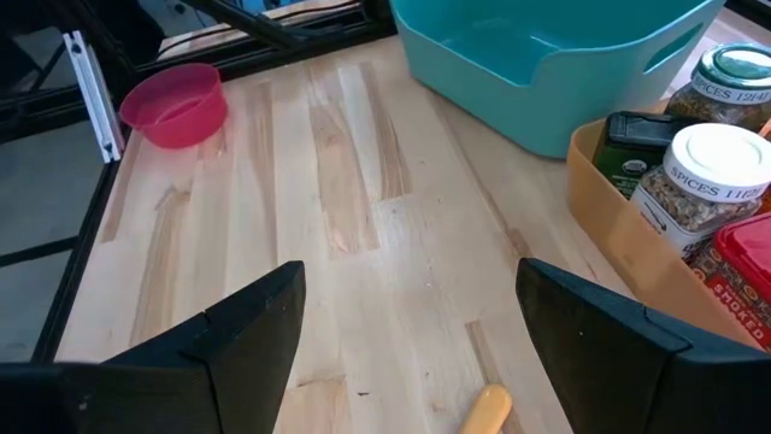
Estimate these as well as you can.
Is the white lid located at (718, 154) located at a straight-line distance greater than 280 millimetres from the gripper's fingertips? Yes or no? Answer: No
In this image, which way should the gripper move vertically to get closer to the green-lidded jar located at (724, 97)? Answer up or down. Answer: Up
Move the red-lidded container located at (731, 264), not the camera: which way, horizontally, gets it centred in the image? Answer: Left
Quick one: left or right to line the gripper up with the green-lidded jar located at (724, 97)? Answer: Right
